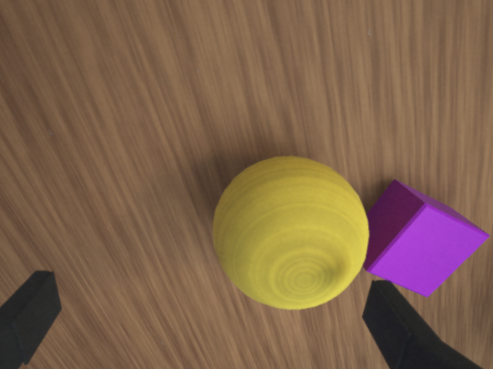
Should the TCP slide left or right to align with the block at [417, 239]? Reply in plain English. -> Easy: right.
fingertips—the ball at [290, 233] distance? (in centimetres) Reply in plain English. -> Something like 3.4 cm.
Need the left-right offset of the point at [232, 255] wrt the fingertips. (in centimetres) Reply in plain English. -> For the point at [232, 255]: 0.7 cm to the right.
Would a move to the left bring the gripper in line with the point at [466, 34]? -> Nope
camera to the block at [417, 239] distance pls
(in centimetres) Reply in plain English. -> Maybe 15.0 cm.
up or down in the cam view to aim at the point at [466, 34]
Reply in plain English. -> It has to go up to point at the point at [466, 34].
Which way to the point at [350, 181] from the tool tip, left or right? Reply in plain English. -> I'm going with right.
